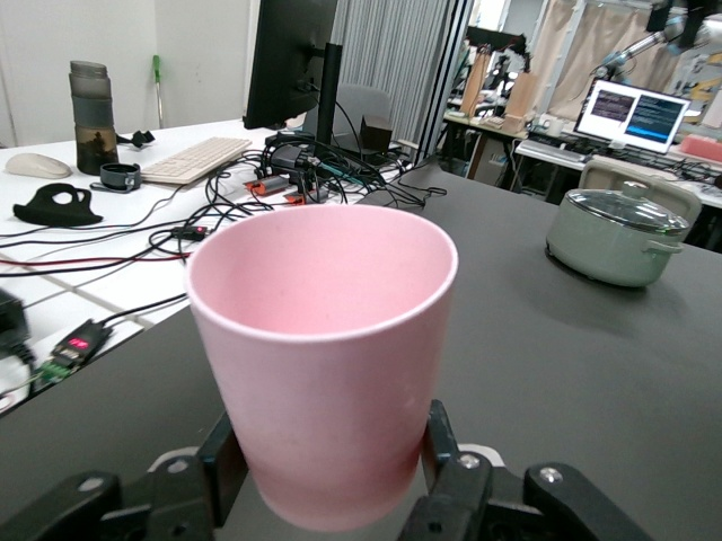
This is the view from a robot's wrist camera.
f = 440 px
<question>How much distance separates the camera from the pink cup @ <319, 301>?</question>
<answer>15.3cm</answer>
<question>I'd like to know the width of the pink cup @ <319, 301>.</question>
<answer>5.7cm</answer>
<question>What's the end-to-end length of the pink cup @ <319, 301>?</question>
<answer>9.5cm</answer>
